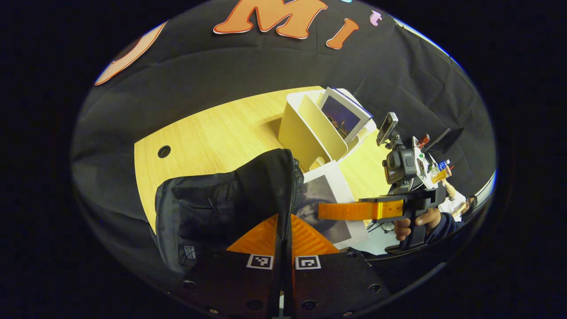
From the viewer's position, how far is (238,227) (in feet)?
0.847

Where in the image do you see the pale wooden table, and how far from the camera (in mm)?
[208, 133], 459 mm

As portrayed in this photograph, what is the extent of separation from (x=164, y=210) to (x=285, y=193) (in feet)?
0.992

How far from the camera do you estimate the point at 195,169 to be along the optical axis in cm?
37.8

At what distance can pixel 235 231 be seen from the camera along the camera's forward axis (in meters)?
0.256

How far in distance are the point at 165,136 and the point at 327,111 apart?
1.997 ft

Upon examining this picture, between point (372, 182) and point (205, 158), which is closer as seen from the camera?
point (205, 158)

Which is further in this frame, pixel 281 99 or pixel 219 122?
pixel 281 99

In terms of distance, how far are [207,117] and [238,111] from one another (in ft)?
0.434

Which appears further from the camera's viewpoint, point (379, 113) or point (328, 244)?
point (379, 113)

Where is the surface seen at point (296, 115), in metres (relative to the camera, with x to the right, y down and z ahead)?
(0.041, -0.139, 0.350)

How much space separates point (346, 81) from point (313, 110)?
718mm

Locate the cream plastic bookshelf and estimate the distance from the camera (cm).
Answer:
(305, 133), 35.7 cm

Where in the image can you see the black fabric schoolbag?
(221, 208)

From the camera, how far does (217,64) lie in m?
0.331

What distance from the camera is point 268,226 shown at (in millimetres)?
113

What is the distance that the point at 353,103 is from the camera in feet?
1.086

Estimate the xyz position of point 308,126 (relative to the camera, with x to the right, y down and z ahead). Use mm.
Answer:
(68, -100, 338)

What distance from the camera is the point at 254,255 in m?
0.068

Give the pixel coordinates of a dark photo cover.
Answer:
[343, 116]

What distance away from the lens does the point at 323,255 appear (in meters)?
0.066
